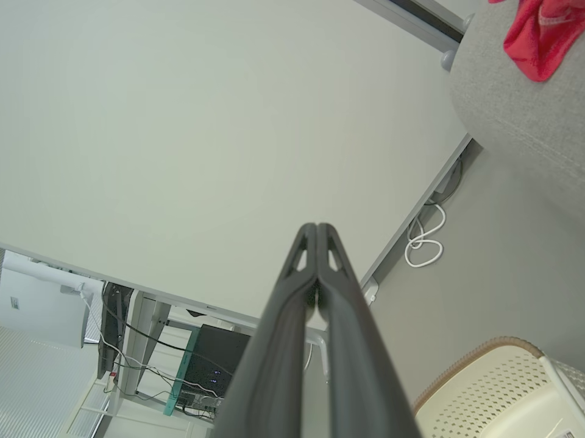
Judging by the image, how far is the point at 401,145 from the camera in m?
0.71

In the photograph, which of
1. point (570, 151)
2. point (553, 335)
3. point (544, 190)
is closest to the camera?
point (570, 151)

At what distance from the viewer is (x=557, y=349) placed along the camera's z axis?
1.368 ft

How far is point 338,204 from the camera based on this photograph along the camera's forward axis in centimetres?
81.0

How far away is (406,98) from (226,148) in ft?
1.44

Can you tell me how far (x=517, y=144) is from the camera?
0.24 metres

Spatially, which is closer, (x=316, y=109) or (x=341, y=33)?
(x=341, y=33)

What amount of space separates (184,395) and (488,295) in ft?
6.27

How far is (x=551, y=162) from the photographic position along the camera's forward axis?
204 millimetres

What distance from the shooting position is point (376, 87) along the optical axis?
0.65 metres

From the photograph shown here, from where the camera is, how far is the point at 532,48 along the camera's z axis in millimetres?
196

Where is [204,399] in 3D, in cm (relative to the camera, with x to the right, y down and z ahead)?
(-55.4, 114.2, 190.0)

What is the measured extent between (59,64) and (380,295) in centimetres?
102.2

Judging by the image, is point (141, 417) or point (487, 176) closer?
point (487, 176)

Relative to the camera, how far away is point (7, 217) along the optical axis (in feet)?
2.82

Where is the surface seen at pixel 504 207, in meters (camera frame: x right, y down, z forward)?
(0.465, -0.025, 0.606)

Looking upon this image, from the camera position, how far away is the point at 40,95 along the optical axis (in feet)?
2.23

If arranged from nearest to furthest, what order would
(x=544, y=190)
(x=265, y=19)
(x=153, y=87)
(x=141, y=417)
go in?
(x=544, y=190) → (x=265, y=19) → (x=153, y=87) → (x=141, y=417)

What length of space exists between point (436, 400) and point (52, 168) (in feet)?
3.24

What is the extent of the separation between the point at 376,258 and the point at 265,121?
1.703 ft

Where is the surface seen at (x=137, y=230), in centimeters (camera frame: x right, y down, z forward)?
(-43.5, 3.2, 87.0)

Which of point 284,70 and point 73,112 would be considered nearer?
point 284,70

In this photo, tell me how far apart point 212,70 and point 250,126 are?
138 millimetres
